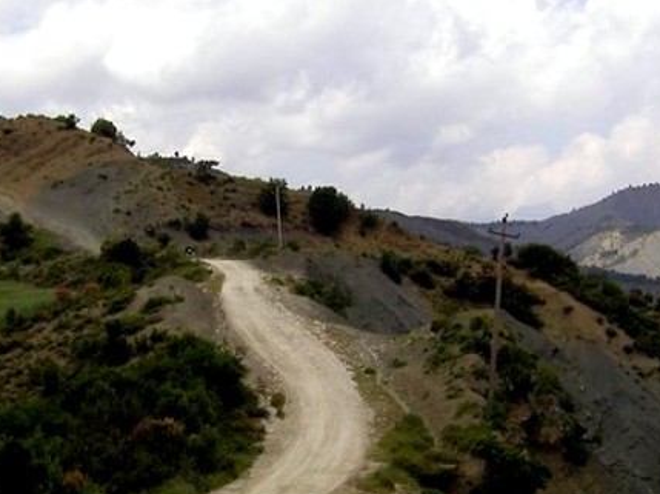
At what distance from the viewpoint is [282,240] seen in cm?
7965

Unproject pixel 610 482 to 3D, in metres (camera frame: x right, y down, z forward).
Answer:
(10.61, 9.05, 39.06)

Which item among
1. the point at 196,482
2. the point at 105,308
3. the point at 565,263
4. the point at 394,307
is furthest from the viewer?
the point at 565,263

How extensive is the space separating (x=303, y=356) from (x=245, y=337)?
9.97 feet

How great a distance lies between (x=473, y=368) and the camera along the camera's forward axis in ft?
135

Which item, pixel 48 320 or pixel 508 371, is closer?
pixel 508 371

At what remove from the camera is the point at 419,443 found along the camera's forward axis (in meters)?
34.9

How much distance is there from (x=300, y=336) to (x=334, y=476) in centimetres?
1685

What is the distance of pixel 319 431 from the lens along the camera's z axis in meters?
35.5

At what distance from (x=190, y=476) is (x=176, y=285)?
77.3ft

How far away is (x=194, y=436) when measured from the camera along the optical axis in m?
31.8

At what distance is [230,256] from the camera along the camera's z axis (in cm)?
6877

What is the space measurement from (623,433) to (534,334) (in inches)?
312

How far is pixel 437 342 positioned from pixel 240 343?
8845 millimetres

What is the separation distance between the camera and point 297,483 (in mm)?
29856

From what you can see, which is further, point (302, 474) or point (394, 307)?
point (394, 307)

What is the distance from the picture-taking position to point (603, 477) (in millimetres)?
39136

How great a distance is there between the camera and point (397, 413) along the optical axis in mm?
38602

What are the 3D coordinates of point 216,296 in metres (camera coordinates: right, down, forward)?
(-6.07, 2.64, 52.04)

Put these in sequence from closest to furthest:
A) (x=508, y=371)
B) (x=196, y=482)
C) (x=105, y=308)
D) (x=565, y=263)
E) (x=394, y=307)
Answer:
1. (x=196, y=482)
2. (x=508, y=371)
3. (x=105, y=308)
4. (x=394, y=307)
5. (x=565, y=263)

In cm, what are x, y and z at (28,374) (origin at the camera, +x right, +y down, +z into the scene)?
(-1265, 538, 4030)

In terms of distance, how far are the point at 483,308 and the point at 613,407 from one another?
19.0 meters

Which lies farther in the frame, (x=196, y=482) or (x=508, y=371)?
(x=508, y=371)
